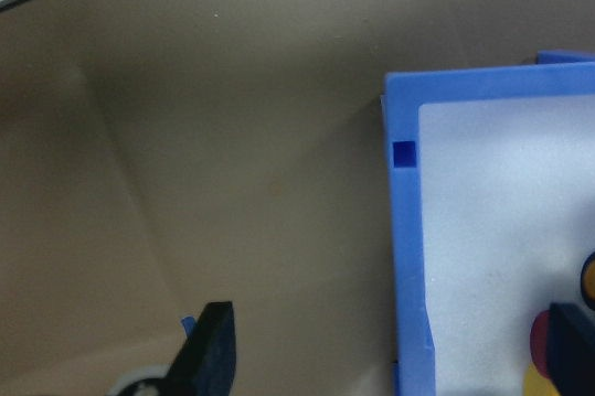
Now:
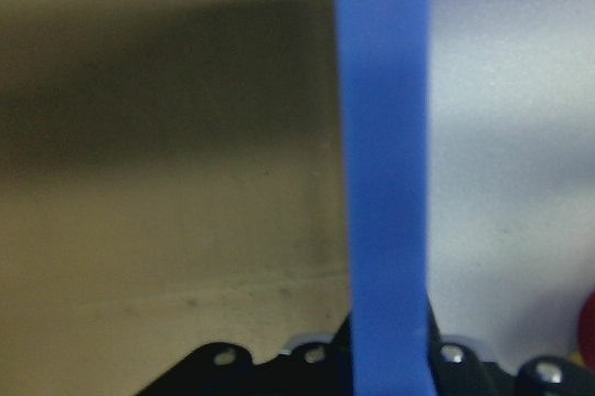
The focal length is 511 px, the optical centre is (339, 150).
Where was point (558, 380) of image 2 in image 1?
on the gripper
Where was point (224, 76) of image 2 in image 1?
out of view
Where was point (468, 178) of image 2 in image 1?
out of view
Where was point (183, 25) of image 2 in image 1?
out of view
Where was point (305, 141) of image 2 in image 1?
out of view
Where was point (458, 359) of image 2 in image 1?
on the gripper
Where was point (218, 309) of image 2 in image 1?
out of view
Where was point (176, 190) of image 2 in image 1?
out of view
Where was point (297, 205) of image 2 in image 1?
out of view
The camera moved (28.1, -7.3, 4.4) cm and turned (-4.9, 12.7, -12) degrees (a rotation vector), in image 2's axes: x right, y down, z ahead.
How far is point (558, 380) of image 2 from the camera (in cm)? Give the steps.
Same point in image 1: it moves with the camera, so can't triangulate
Depth by eye ≈ 10.2 cm
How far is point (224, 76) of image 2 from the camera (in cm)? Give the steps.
Same point in image 1: out of view, so can't triangulate
Depth by eye ≈ 28.4 cm
